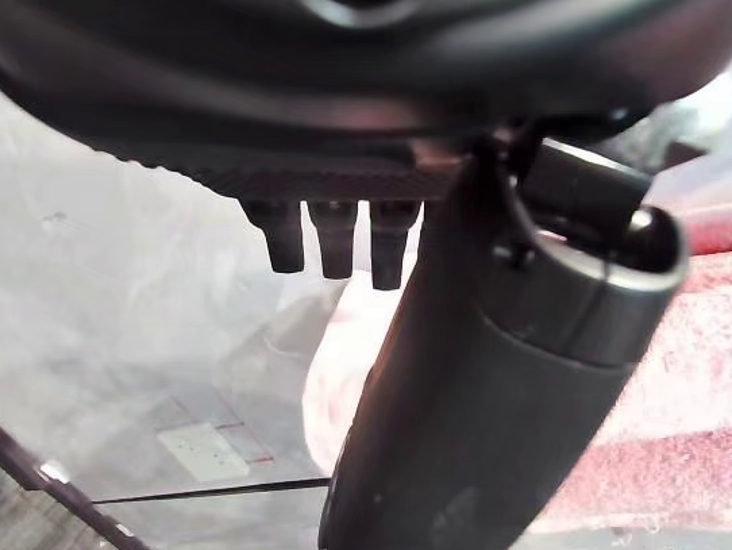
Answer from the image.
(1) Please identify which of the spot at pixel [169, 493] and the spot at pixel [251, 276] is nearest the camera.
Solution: The spot at pixel [251, 276].
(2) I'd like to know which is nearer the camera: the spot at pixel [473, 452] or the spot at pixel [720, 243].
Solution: The spot at pixel [473, 452].
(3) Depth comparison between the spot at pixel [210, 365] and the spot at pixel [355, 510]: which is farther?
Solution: The spot at pixel [210, 365].
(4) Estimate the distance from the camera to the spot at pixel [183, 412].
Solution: 475 mm.
